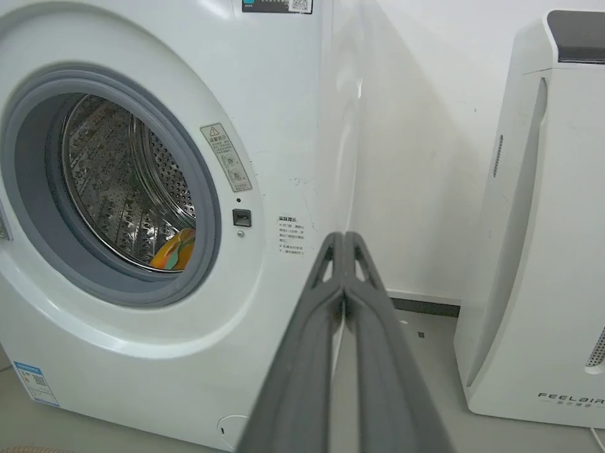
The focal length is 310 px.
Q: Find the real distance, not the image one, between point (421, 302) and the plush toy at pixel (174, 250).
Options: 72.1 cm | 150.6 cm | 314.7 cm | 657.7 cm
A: 72.1 cm
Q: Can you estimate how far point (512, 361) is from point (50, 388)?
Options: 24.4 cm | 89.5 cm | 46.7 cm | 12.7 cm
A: 89.5 cm
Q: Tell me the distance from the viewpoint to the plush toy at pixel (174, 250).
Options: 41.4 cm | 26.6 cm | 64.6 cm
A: 64.6 cm
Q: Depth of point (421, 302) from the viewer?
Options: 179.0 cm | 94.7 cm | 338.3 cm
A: 94.7 cm
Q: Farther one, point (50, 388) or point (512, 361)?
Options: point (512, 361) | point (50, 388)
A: point (50, 388)
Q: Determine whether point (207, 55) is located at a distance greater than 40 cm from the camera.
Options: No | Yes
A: No
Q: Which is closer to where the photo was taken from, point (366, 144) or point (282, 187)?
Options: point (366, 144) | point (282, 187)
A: point (282, 187)
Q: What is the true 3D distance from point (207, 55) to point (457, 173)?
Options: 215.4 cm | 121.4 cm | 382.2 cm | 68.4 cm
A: 68.4 cm
